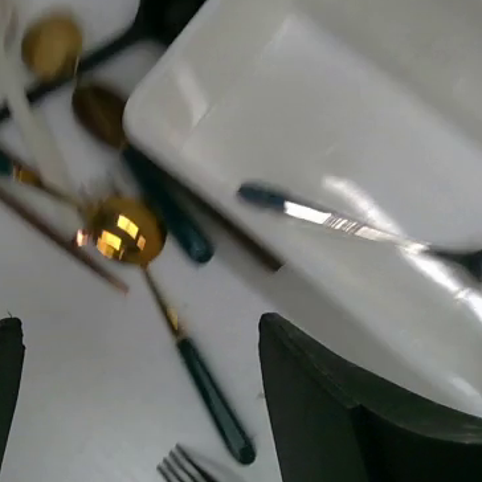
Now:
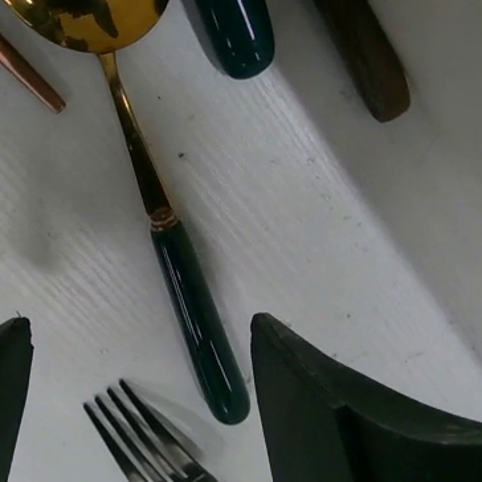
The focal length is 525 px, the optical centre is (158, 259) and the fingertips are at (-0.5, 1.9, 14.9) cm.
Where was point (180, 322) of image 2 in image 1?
[203, 395]
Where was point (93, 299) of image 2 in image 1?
[153, 391]
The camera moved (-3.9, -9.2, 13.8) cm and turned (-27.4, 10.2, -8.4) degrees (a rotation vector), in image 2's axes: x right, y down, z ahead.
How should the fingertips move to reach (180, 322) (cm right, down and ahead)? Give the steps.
Same point in image 1: (203, 395)
Lens distortion: small
Without the rotation = (203, 395) rotated by (27.4, -10.2, 8.4) degrees = (106, 137)
Parallax in y = 137 - 322 = -185 px
Pixels from centre = 137 - 259 = -122 px
Depth = (focal length · move down - pixels from centre · move ahead) / parallax = (525 · (-9.2) - (-122) · 13.8) / (-185) = (-4830 - (-1683.6)) / (-185) = -3146.4 / (-185) = 17.0 cm
Right of the camera = (x - centre x) · depth / focal length = (180 - 158) · 17.0 / 525 = 0.7 cm
Down from the camera = (y - centre y) · depth / focal length = (322 - 259) · 17.0 / 525 = 2.0 cm
Offset = (right, down, depth) - fingertips = (0.7, 2.0, 17.0) - (-0.5, 1.9, 14.9) = (1.2, 0.1, 2.1) cm
Would closing now pinch that exact spot? maybe
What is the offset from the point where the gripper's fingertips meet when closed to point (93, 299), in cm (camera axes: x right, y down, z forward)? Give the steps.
Same point in image 1: (153, 391)
Lens distortion: small
Without the rotation = (153, 391) rotated by (27.4, -10.2, 8.4) degrees = (56, 126)
Parallax in y = 126 - 299 = -173 px
Pixels from centre = 126 - 259 = -133 px
Depth = (focal length · move down - pixels from centre · move ahead) / parallax = (525 · (-9.2) - (-133) · 13.8) / (-173) = (-4830 - (-1835.4)) / (-173) = -2994.6 / (-173) = 17.3 cm
Right of the camera = (x - centre x) · depth / focal length = (93 - 158) · 17.3 / 525 = -2.1 cm
Down from the camera = (y - centre y) · depth / focal length = (299 - 259) · 17.3 / 525 = 1.3 cm
Offset = (right, down, depth) - fingertips = (-2.1, 1.3, 17.3) - (-0.5, 1.9, 14.9) = (-1.6, -0.6, 2.4) cm
Would closing now pinch that exact spot? no
